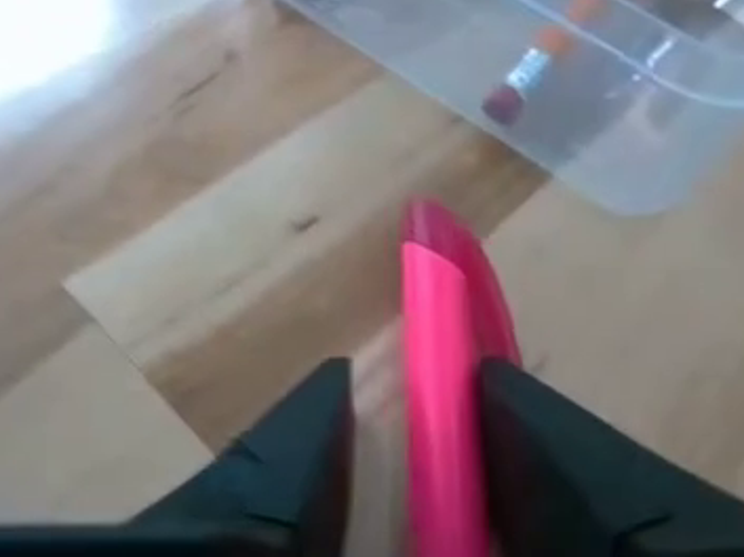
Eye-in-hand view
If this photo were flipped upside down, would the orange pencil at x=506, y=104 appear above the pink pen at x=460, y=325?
no
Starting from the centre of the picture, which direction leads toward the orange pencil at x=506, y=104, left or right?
right
